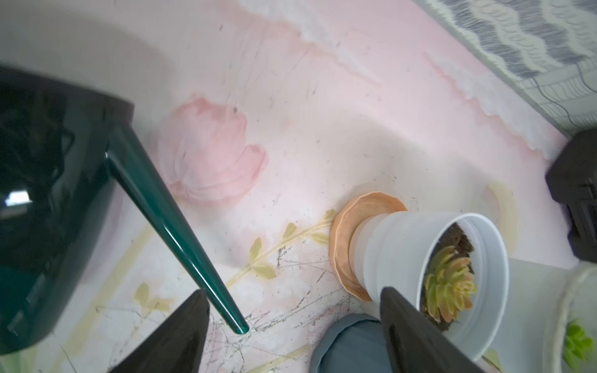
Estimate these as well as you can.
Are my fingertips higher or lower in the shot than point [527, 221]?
In the shot, the fingertips appear lower than point [527, 221].
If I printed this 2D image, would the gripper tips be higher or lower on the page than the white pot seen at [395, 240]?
The gripper tips are lower in the 2D image.
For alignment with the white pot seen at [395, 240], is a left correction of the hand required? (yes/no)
no
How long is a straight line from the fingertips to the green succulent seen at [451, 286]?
I'd put it at 17.0 cm.
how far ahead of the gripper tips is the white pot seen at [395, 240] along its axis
Approximately 9.3 cm.
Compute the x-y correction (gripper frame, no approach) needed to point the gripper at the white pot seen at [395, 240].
The alignment correction needed for the white pot seen at [395, 240] in the gripper's own frame is 9.6 cm to the right and 5.0 cm down.
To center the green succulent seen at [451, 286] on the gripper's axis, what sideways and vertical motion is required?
It's 13.9 cm to the right and 7.4 cm down in the gripper's frame.
